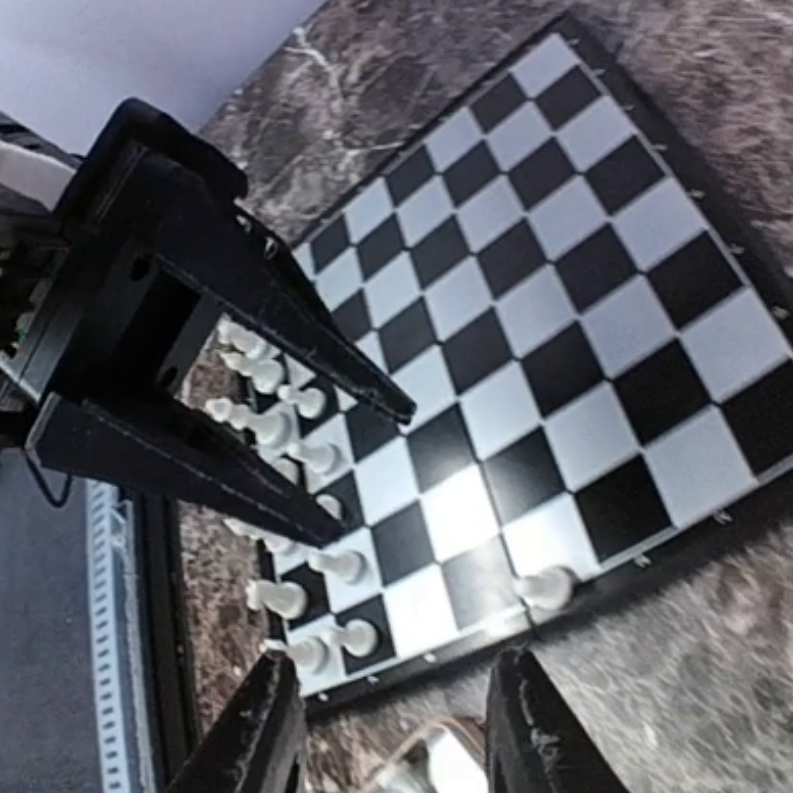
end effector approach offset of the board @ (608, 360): 167 mm
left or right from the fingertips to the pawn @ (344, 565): Left
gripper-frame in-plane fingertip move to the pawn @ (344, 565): 22 mm left and 137 mm down
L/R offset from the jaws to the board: 82 mm right
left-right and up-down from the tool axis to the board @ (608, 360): 82 mm right and 36 mm down
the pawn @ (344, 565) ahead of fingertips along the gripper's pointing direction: 162 mm
